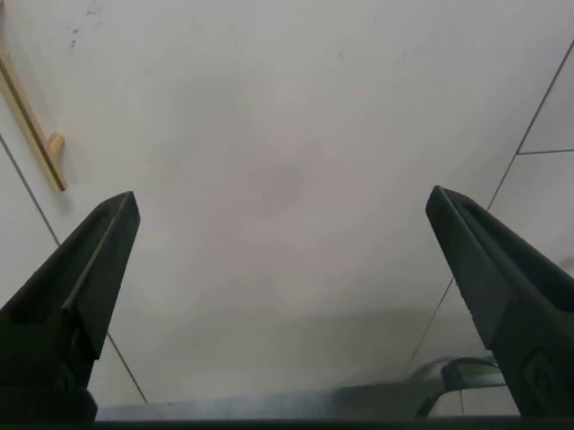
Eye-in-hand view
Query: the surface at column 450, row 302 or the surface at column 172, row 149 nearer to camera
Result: the surface at column 172, row 149
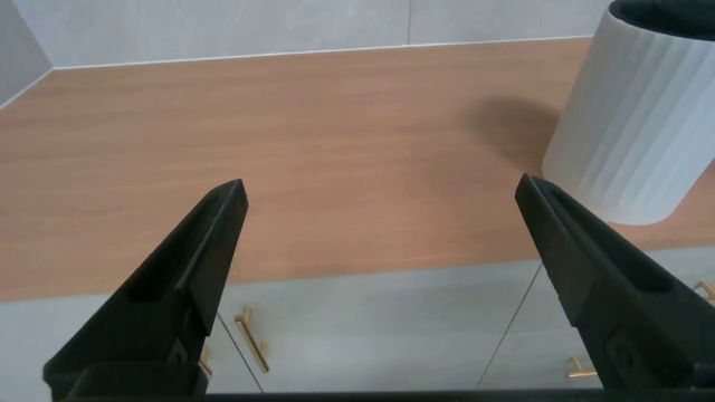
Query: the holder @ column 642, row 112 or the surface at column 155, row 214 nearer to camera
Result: the holder @ column 642, row 112
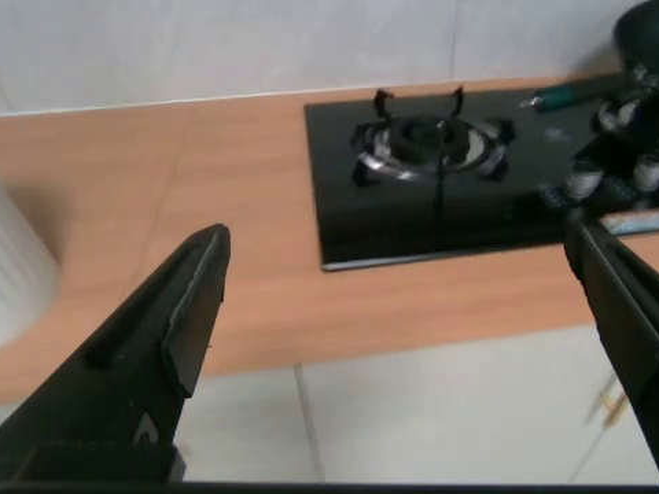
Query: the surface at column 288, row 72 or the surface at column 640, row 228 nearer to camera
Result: the surface at column 640, row 228
